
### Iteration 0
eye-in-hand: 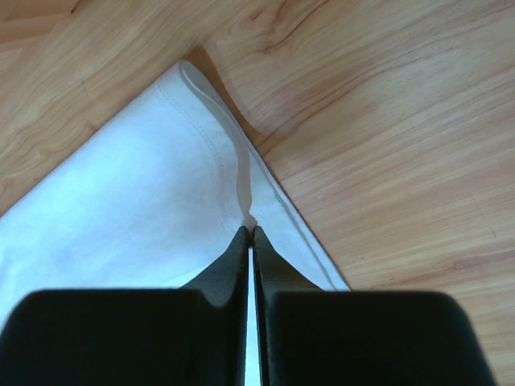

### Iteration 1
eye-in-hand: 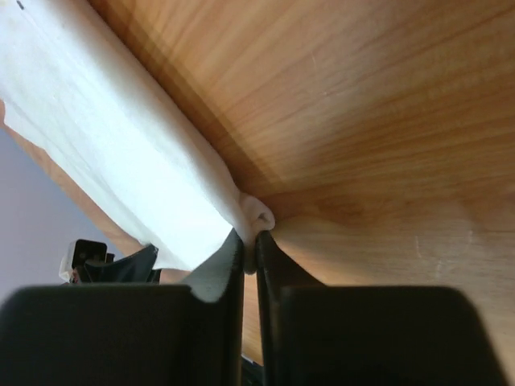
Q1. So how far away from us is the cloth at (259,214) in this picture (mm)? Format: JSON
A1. {"estimate_mm": 128}

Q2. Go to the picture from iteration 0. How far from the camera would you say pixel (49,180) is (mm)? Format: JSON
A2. {"estimate_mm": 220}

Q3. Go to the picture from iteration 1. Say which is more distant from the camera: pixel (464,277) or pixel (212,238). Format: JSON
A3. {"estimate": "pixel (212,238)"}

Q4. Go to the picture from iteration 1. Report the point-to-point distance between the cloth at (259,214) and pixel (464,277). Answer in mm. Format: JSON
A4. {"estimate_mm": 72}

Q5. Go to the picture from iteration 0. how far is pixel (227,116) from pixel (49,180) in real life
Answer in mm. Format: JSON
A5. {"estimate_mm": 148}

